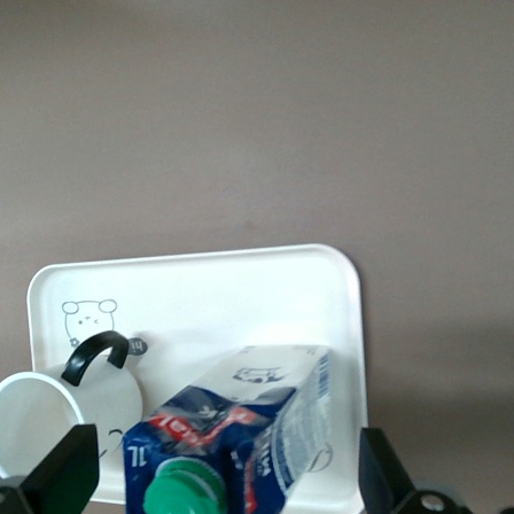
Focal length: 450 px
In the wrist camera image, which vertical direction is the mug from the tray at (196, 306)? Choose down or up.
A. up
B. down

B

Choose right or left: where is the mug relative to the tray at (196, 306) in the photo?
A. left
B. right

A

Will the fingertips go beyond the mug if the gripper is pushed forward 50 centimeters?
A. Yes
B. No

A

